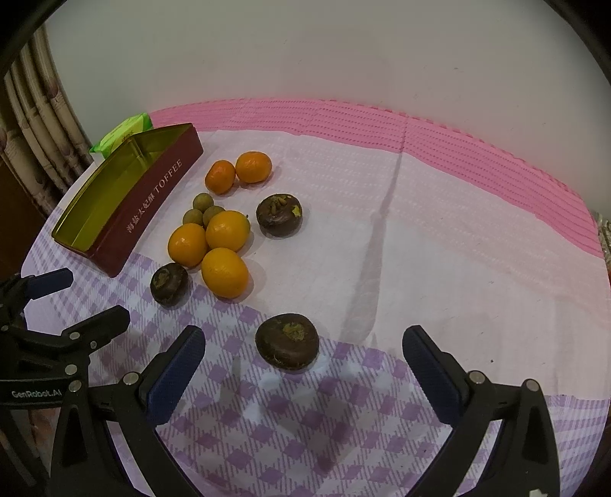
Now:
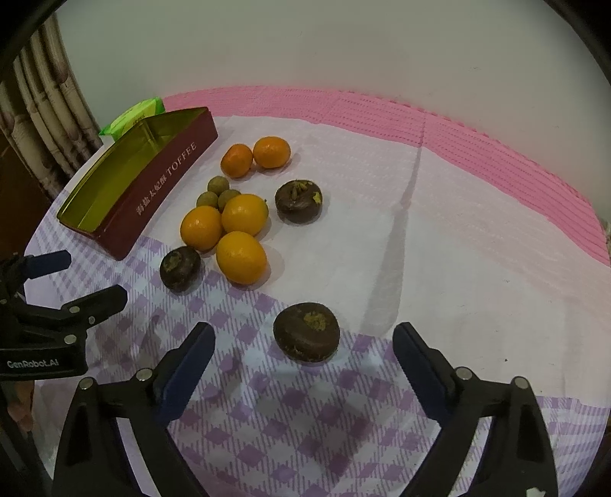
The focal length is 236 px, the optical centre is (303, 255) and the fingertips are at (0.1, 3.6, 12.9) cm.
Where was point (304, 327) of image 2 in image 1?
[282, 338]
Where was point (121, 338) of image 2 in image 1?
[116, 351]
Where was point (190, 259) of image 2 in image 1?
[178, 275]
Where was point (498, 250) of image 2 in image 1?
[483, 252]
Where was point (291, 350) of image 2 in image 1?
[272, 359]
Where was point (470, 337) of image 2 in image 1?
[453, 341]
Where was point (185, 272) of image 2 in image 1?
[173, 289]
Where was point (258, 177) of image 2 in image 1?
[241, 192]
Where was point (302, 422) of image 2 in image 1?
[287, 427]
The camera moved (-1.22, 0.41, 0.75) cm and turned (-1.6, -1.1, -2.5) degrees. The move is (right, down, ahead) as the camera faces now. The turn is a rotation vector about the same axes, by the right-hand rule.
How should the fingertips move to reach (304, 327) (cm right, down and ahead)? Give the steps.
Same point in image 1: (282, 338)
Lens distortion: small
Without the rotation = (282, 338) rotated by (1.6, 1.1, 2.5) degrees = (283, 330)
Parallax in x = 283 - 304 = -21 px
Pixels from centre = 283 - 303 = -20 px
Depth = (focal length · move right - pixels from centre · move ahead) / parallax = (236 · (-1.22) - (-20) · 0.75) / (-21) = (-287.92 - (-15)) / (-21) = -272.92 / (-21) = 13.0 cm
Right of the camera = (x - centre x) · depth / focal length = (304 - 303) · 13.0 / 236 = 0.1 cm
Down from the camera = (y - centre y) · depth / focal length = (327 - 255) · 13.0 / 236 = 4.0 cm
From the fingertips = (right, down, depth) - fingertips = (0.1, 4.0, 13.0) - (0.1, 3.6, 12.9) = (0.0, 0.4, 0.1) cm
Would the fingertips close on that exact spot? yes
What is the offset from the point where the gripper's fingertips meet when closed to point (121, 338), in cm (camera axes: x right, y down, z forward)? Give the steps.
Same point in image 1: (116, 351)
Lens distortion: too large to triangulate
Depth ≈ 14.8 cm
Right of the camera ≈ -15.7 cm
Down from the camera ≈ 7.1 cm
From the fingertips = (right, down, depth) - fingertips = (-15.7, 7.1, 14.8) - (0.1, 3.6, 12.9) = (-15.8, 3.5, 1.9) cm
Would the fingertips close on that exact spot? no
